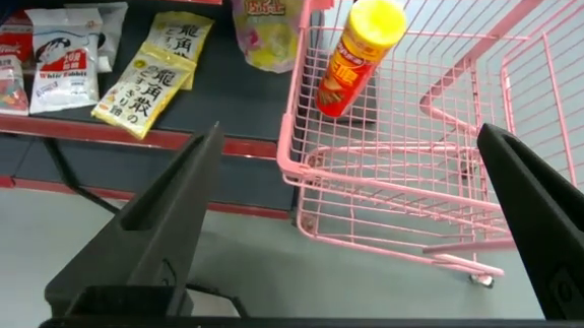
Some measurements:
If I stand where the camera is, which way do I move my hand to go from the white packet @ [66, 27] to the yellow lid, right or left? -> right
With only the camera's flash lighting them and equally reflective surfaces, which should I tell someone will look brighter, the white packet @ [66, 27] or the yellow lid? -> the yellow lid
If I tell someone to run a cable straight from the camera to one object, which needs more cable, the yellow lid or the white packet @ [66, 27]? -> the white packet
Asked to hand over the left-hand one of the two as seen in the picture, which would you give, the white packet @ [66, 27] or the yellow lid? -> the white packet
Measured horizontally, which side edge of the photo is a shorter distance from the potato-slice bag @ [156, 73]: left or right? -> left
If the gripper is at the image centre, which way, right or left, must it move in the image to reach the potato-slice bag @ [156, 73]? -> left
